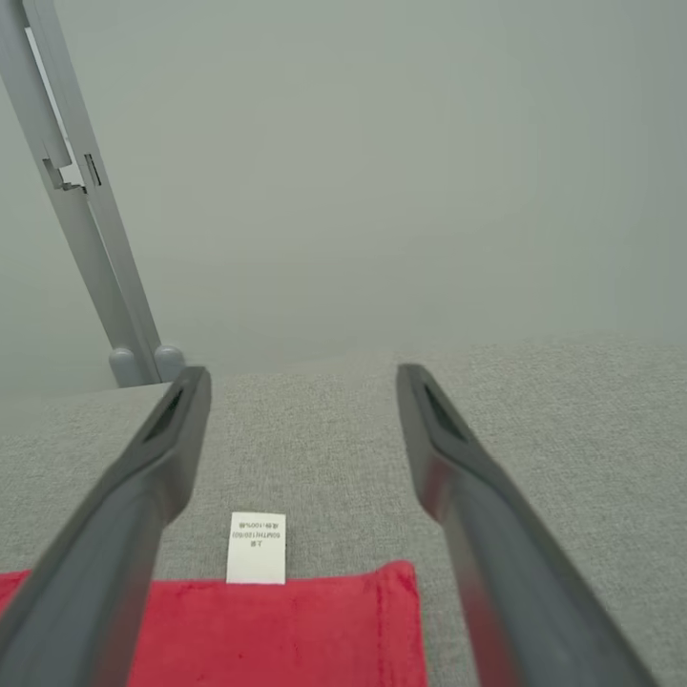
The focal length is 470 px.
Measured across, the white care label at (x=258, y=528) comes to 0.026 m.
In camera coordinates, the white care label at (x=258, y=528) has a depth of 0.225 m.
